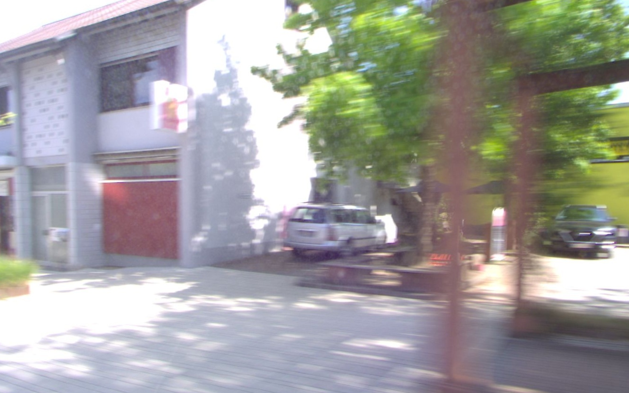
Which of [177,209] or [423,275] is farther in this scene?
[177,209]

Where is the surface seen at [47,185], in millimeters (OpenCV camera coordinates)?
(-7866, -291, 13886)

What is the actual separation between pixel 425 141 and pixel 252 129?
21.1 ft

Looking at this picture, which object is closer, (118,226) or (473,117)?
(473,117)

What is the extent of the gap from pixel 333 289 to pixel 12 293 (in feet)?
20.4

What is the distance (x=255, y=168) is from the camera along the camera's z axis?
14015mm

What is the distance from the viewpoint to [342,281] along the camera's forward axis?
8772 mm

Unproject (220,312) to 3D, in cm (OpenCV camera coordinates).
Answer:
(-141, 167, 684)

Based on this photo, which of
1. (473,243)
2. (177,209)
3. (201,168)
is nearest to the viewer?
(473,243)

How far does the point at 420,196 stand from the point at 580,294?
451 inches

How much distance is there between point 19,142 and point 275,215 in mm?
8381

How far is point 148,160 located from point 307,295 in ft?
21.5

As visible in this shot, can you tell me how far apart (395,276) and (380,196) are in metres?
0.60

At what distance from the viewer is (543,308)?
6.81m

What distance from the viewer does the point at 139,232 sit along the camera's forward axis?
12.5m

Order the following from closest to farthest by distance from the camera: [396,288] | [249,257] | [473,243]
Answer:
[396,288]
[473,243]
[249,257]

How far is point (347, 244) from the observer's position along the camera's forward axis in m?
13.5

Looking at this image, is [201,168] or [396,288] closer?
[396,288]

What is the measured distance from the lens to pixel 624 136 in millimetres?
4494

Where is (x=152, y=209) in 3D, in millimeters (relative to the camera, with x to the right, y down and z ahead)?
(-4217, 340, 12152)

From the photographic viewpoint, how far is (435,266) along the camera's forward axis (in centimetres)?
905

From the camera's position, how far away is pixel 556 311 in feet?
21.0

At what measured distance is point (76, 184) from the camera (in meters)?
13.3
